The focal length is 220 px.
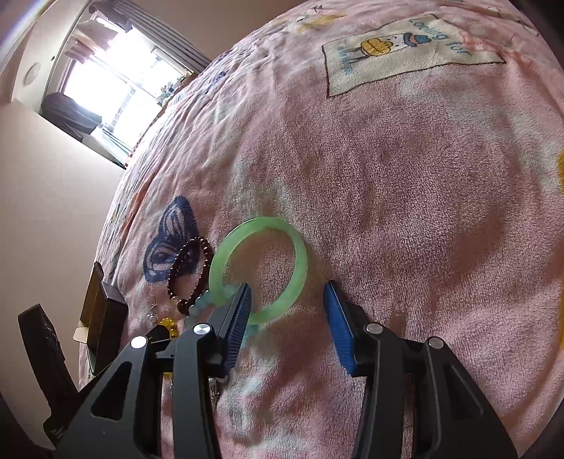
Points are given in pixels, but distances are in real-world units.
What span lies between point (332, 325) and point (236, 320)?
43 mm

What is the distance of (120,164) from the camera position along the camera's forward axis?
2.191 metres

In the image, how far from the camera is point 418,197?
9.0 cm

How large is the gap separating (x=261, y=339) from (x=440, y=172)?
0.136 metres

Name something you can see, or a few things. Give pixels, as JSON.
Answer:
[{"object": "black cardboard box", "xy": [104, 320]}, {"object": "dark red bead bracelet", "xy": [189, 272]}, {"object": "translucent green bangle", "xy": [261, 268]}, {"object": "window", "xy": [116, 84]}]

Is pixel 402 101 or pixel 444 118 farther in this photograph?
pixel 402 101

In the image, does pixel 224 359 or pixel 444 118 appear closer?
pixel 224 359

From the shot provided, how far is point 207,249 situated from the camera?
7.01 inches

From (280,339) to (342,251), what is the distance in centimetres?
6.0

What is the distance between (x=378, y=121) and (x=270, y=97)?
5.63 inches

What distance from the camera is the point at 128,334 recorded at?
226 millimetres

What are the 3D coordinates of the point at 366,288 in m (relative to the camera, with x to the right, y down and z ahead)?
(0.039, 0.027, 0.096)

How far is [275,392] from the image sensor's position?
96mm

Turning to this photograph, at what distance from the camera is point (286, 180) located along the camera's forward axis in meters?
0.147

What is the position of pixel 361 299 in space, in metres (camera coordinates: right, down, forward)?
(0.037, 0.032, 0.096)

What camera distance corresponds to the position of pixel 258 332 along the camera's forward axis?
0.401 feet

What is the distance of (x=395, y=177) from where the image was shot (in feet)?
0.327

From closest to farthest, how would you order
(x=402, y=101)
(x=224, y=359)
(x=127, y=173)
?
(x=224, y=359) < (x=402, y=101) < (x=127, y=173)
